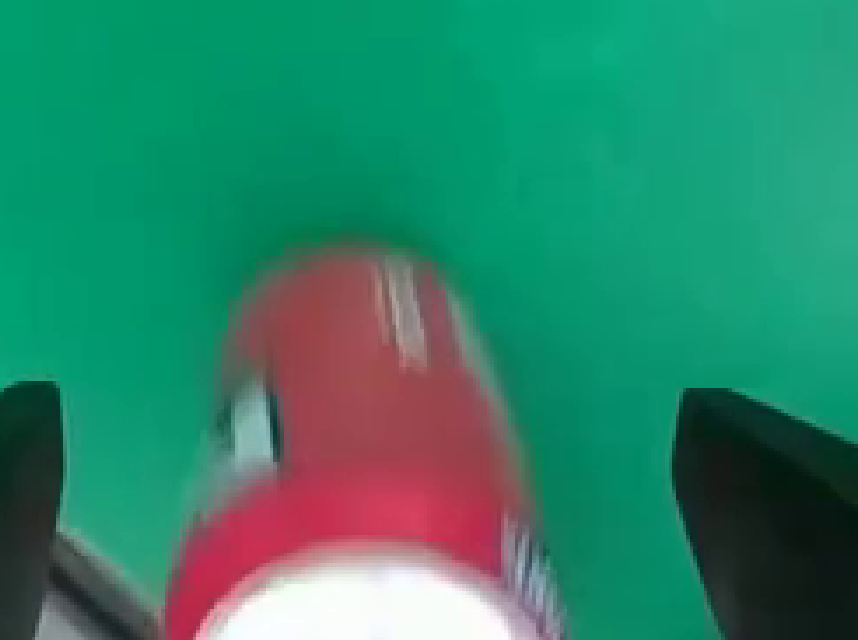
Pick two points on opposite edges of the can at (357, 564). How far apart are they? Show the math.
Actual size ≈ 5.6 cm
Edges: (170, 584), (540, 546)
Size in pixels = sqrt((540 - 170)^2 + (584 - 546)^2) = 372 px
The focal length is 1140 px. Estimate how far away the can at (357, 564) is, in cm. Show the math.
Distance from the camera = focal length * actual size / size in pixels = 1140 * 5.6 / 372 = 17.2 cm
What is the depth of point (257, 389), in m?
0.207
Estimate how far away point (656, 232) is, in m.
0.260
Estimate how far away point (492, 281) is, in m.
0.264
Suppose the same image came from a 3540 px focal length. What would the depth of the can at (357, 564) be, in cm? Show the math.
Distance from the camera = focal length * actual size / size in pixels = 3540 * 5.6 / 372 = 53.3 cm
